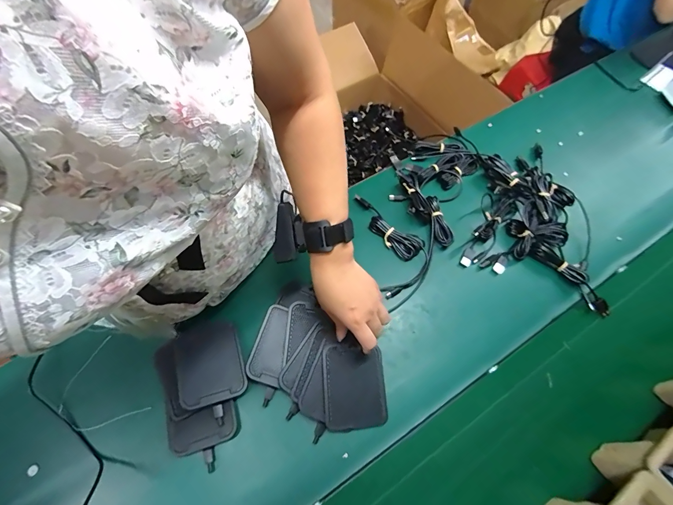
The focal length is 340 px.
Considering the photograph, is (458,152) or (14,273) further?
(458,152)

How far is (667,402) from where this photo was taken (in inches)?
17.37

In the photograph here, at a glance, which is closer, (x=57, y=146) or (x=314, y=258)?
(x=57, y=146)

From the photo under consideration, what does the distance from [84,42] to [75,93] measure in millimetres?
19

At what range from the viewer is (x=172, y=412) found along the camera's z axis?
0.411 metres

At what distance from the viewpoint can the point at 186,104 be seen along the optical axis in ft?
0.545

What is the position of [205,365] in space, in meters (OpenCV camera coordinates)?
(-0.168, 0.144, 0.430)

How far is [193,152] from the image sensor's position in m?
0.185

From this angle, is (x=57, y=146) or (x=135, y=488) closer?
(x=57, y=146)

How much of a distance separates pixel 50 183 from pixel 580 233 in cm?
65.9

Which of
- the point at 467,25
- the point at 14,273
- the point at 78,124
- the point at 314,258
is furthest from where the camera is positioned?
the point at 467,25

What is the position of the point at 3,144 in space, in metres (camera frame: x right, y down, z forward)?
(-0.122, -0.039, 0.124)

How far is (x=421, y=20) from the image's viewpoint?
1.077 meters

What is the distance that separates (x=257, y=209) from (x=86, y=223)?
0.710ft

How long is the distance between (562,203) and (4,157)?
663 millimetres

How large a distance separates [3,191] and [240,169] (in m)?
0.117

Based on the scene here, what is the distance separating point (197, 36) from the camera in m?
0.164

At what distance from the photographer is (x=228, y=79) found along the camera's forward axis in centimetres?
18.6

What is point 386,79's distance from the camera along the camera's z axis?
1137 millimetres

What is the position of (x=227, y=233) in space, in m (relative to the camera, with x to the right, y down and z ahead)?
(-0.113, -0.019, 0.350)

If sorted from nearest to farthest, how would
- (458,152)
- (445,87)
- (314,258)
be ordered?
(314,258) → (458,152) → (445,87)

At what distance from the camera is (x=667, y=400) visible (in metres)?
0.441
